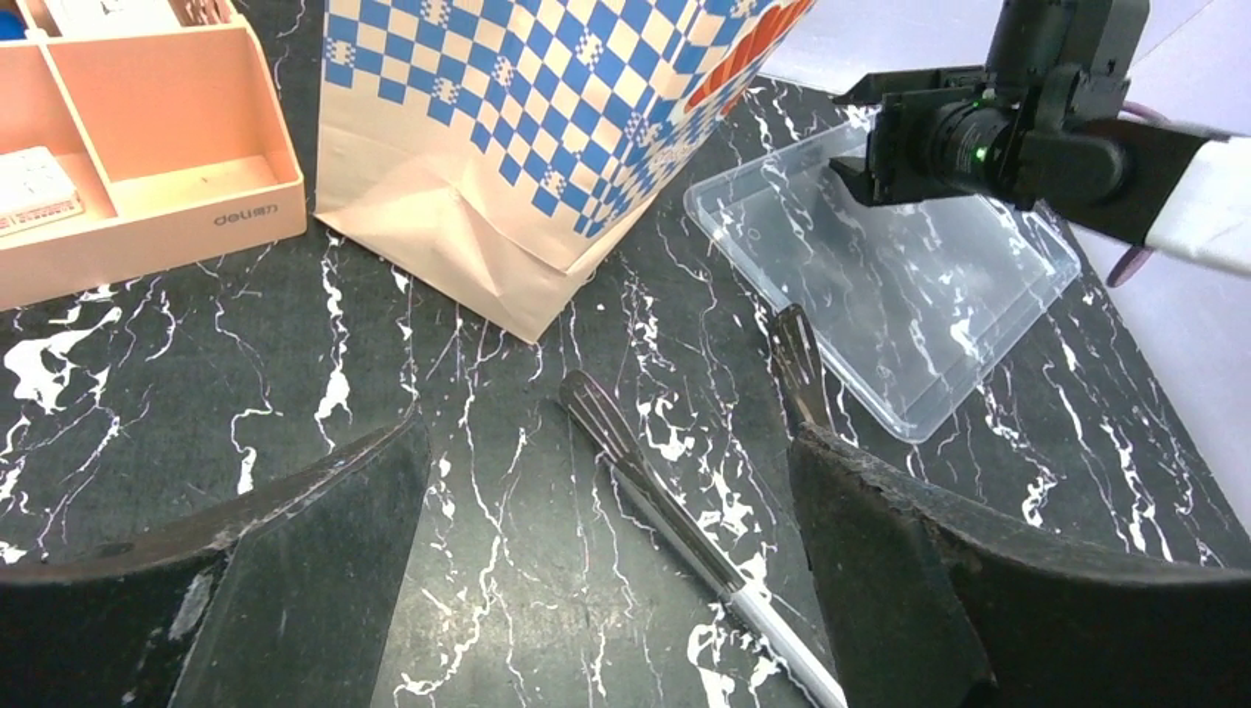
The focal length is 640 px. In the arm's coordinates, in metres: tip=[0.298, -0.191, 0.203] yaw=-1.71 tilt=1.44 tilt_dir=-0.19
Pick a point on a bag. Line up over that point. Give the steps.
Bag: pixel (518, 114)
Spot straight below the gripper: (470, 600)
Gap right in the image ~ -0.023 m (measured parallel to the ground, though from here the point appears right of the landing spot)
Gap up in the image ~ 0.181 m
Image right, in the arm's axes = (cos(yaw), sin(yaw)) = (cos(-1.71), sin(-1.71)) = (-0.139, -0.990)
Image up, in the arm's axes = (-sin(yaw), cos(yaw)) = (0.990, -0.139)
Move = gap right * image right + gap up * image up = -0.023 * (-0.139, -0.990) + 0.181 * (0.990, -0.139) = (0.182, -0.002) m
New position = tip + move = (0.298, -0.191) + (0.182, -0.002) = (0.480, -0.193) m
Distance to move = sqrt(0.182**2 + (-0.002)**2) = 0.182 m
Already lined up (within 0.02 m)? 0.182 >= 0.02, so no
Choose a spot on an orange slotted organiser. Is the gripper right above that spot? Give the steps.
Orange slotted organiser: pixel (149, 109)
Spot straight below the gripper: (470, 600)
Gap right in the image ~ -0.197 m
Gap up in the image ~ 0.210 m
Image right, in the arm's axes = (cos(yaw), sin(yaw)) = (cos(-1.71), sin(-1.71)) = (-0.139, -0.990)
Image up, in the arm's axes = (-sin(yaw), cos(yaw)) = (0.990, -0.139)
Move = gap right * image right + gap up * image up = -0.197 * (-0.139, -0.990) + 0.210 * (0.990, -0.139) = (0.235, 0.166) m
New position = tip + move = (0.298, -0.191) + (0.235, 0.166) = (0.533, -0.025) m
Distance to move = sqrt(0.235**2 + 0.166**2) = 0.288 m
Lined up (within 0.02 m)? 0.288 >= 0.02, so no
